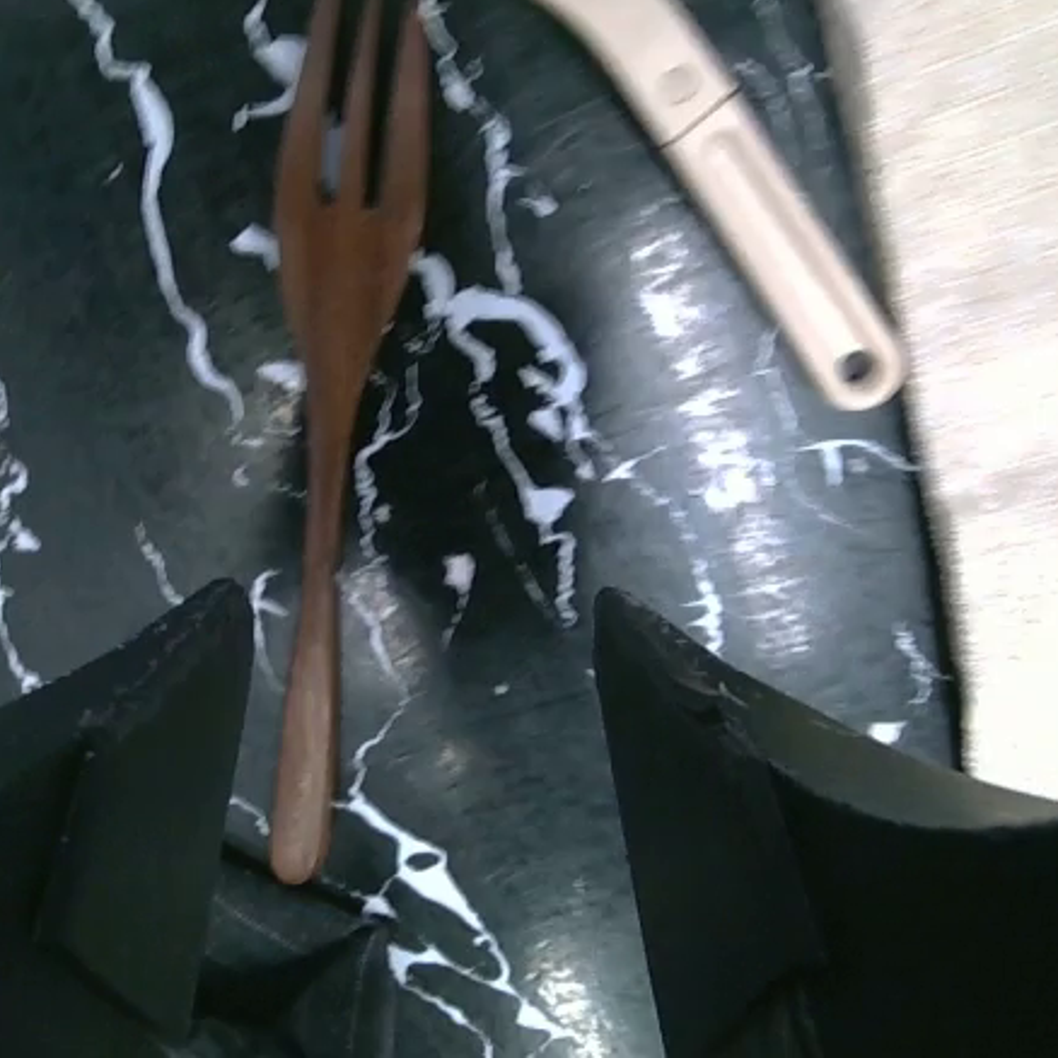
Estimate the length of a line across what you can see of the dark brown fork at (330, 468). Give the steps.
Real size ≈ 16.1 cm
Endpoints: (301, 883), (363, 11)
Size in pixels = √((363 - 301)² + (883 - 11)²) = 874 px
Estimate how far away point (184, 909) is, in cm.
10.8
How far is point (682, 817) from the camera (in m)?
0.100
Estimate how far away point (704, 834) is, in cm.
9.2
